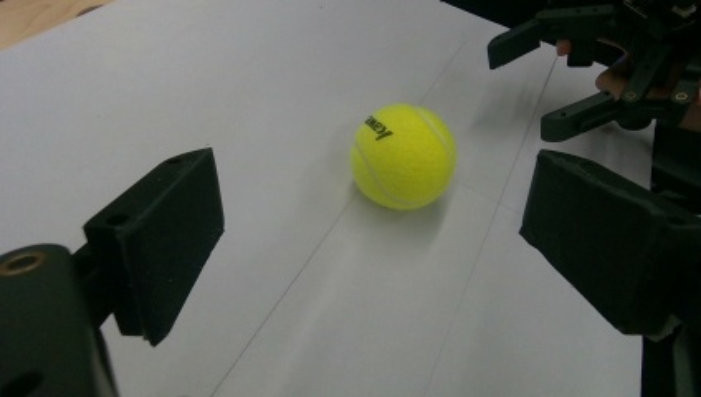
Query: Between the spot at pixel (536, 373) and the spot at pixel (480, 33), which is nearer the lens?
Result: the spot at pixel (536, 373)
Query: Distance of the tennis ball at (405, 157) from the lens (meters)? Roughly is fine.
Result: ~0.20m
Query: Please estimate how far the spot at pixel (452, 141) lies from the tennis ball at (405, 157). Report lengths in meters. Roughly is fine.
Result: ~0.04m
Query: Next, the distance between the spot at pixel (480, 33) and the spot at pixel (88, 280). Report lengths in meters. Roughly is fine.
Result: ~0.44m
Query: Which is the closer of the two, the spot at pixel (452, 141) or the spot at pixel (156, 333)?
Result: the spot at pixel (156, 333)
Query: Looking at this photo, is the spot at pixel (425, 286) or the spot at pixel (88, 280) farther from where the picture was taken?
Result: the spot at pixel (425, 286)
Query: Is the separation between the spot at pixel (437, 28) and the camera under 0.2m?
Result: nope
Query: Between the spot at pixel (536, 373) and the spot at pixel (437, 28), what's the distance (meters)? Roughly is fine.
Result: ~0.35m
